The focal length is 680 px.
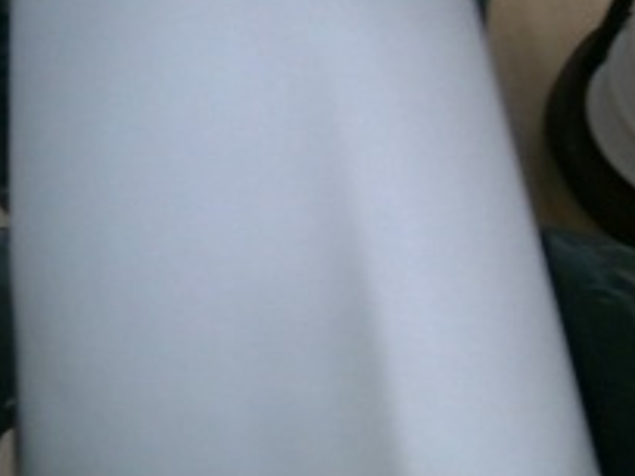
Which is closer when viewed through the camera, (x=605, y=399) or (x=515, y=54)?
(x=605, y=399)

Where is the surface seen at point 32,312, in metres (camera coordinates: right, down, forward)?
(-0.033, 0.009, 0.074)

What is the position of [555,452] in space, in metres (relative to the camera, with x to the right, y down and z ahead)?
(0.024, 0.022, 0.074)

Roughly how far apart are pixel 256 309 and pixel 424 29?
0.135ft

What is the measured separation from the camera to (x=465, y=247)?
7.6 centimetres

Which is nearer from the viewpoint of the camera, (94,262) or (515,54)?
(94,262)

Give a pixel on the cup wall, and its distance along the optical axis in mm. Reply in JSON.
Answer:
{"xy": [278, 244], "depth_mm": 69}

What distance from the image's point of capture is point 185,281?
68mm

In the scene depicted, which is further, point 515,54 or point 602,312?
point 515,54

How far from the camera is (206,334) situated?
0.218ft

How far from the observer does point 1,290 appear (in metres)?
0.076

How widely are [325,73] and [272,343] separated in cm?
3.1

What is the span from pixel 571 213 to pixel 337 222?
17.5 cm

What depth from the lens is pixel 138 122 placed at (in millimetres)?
73

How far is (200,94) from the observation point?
7.3 cm

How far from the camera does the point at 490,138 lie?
0.278 feet

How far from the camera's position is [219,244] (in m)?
0.069

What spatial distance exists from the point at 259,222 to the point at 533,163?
0.607 feet
